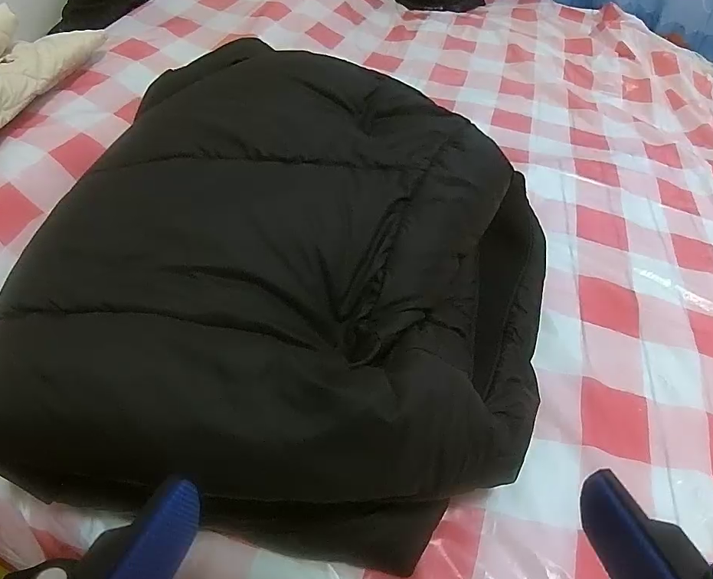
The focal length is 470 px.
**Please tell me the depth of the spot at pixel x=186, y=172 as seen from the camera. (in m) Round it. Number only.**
0.23

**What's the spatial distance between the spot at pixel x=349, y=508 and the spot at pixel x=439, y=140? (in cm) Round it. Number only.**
20

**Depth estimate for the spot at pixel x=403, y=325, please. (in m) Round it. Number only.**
0.21

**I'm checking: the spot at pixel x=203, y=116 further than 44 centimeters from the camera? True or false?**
False

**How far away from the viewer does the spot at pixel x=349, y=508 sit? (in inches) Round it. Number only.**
8

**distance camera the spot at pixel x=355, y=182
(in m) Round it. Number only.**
0.23

